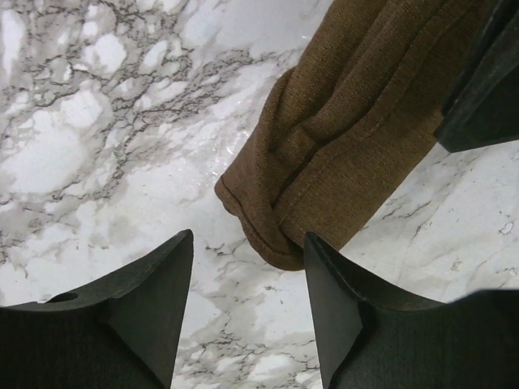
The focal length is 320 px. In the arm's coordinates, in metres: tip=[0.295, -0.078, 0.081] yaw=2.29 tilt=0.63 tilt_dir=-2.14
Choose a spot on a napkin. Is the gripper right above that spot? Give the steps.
Napkin: pixel (357, 138)
Spot straight below the gripper: (257, 223)
Gap right in the image ≈ 0.049 m
Gap up in the image ≈ 0.044 m
Image right, in the arm's axes = (cos(yaw), sin(yaw)) = (cos(2.29), sin(2.29)) = (-0.659, 0.752)
Image up, in the arm's axes = (-sin(yaw), cos(yaw)) = (-0.752, -0.659)
Move = gap right × image right + gap up × image up = 0.049 × (-0.659, 0.752) + 0.044 × (-0.752, -0.659) = (-0.065, 0.008) m
Goal = tip + move = (0.295, -0.078) + (-0.065, 0.008) = (0.230, -0.070) m
Distance to move = √((-0.065)² + 0.008²) = 0.065 m
Lined up (within 0.02 m)? 0.065 ≥ 0.02, so no
